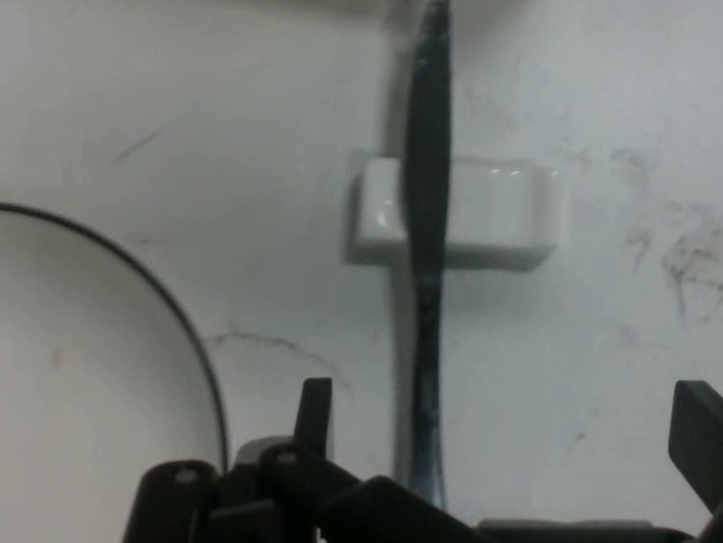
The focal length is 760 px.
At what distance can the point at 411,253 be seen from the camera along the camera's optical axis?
0.284 m

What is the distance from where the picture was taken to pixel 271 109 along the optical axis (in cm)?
30.3

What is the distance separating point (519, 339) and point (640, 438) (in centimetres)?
5.7

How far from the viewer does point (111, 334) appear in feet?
0.936

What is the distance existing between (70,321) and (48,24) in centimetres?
11.9

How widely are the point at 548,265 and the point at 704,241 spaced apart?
0.203 feet

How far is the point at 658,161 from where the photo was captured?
302 millimetres

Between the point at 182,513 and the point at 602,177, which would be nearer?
the point at 182,513

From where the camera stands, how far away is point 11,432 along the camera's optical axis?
27.9 cm

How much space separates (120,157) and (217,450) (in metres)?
0.118

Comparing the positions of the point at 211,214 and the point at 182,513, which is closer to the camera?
the point at 182,513

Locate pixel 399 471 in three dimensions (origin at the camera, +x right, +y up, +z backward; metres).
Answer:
(0.014, -0.074, -0.282)

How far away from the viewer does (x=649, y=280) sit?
29.5cm

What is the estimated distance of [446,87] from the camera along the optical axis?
29.4cm

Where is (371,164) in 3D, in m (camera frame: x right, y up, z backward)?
(0.004, 0.040, -0.284)

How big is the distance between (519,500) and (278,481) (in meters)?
0.181

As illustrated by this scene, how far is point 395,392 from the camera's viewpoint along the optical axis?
286mm

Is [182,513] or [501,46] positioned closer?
[182,513]

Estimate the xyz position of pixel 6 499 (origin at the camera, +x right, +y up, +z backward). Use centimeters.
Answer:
(-12.5, -8.1, -27.5)

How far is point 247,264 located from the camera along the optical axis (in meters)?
0.293

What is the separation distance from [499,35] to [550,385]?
0.463 feet
